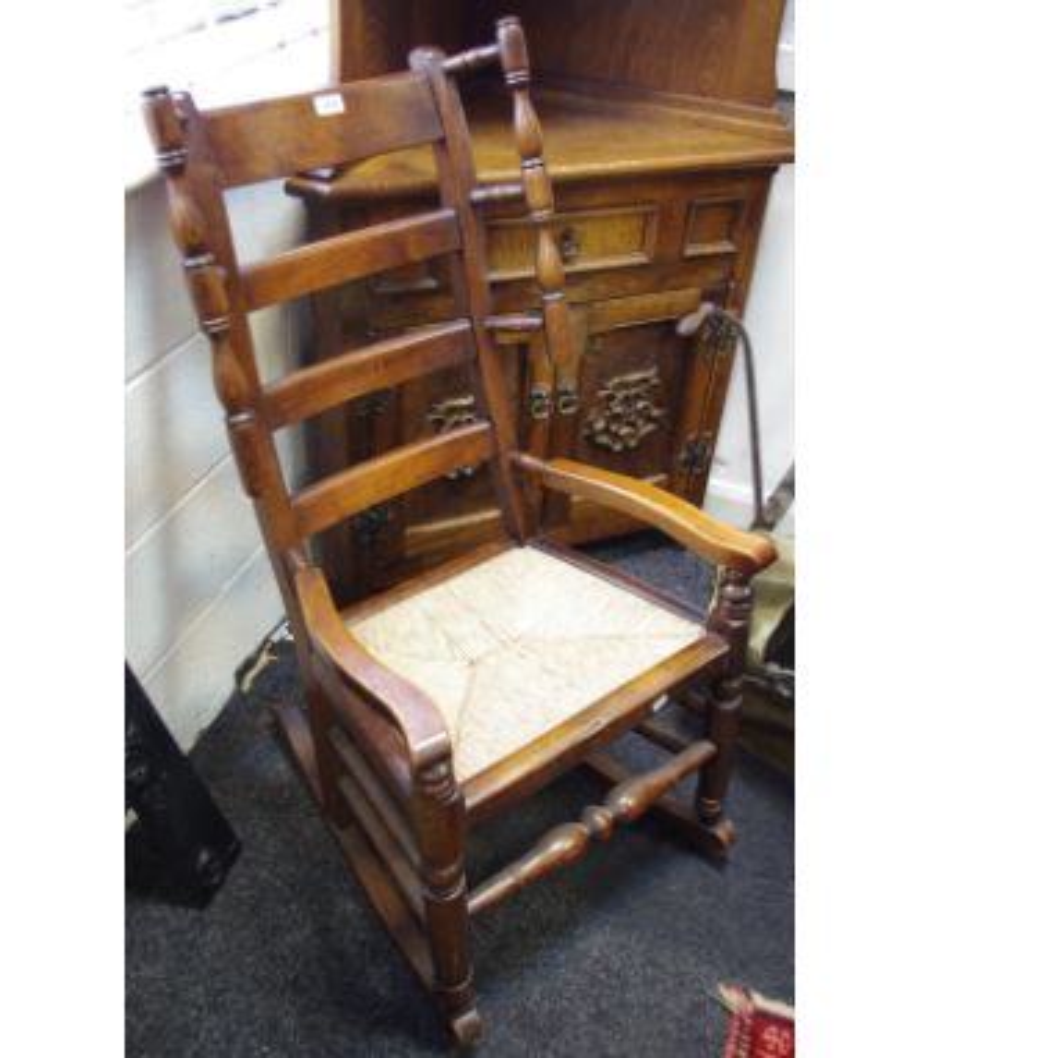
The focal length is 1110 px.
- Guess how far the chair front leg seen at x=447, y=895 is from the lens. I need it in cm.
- ~180.7 cm
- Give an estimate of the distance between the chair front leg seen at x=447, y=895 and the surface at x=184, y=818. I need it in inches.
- ~26.2 in
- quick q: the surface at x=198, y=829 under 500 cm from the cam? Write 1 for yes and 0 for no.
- 1
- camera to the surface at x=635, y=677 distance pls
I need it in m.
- ~2.014 m
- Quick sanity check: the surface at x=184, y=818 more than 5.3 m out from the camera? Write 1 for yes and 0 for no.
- 0
